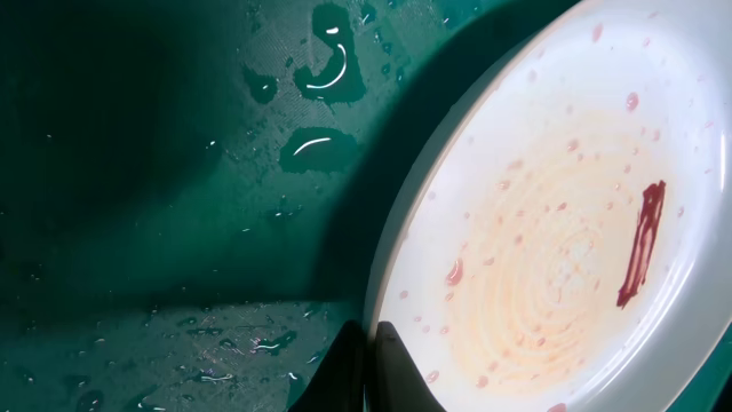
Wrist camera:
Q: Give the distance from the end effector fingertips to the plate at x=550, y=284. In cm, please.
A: 8.0 centimeters.
